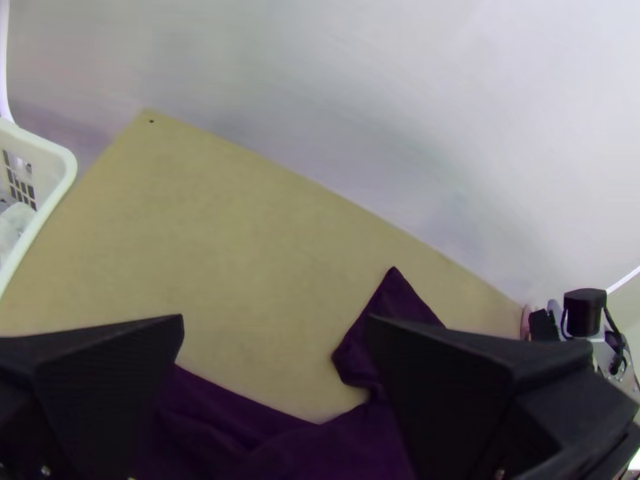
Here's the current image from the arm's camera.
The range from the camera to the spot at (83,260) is 23.6 cm.
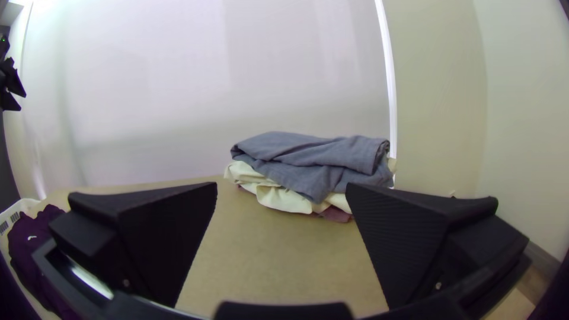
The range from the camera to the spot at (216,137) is 61.2 cm.
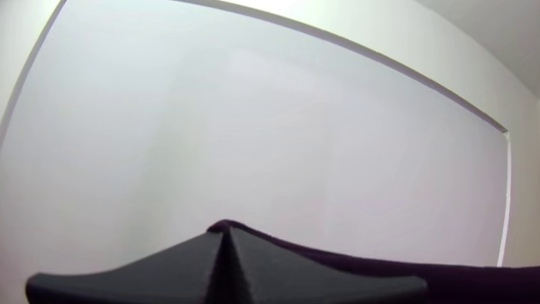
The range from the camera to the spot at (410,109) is 86.9 cm.
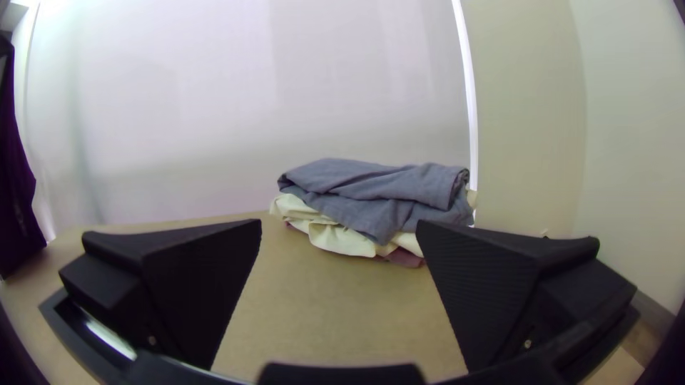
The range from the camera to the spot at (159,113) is 53.7 cm.
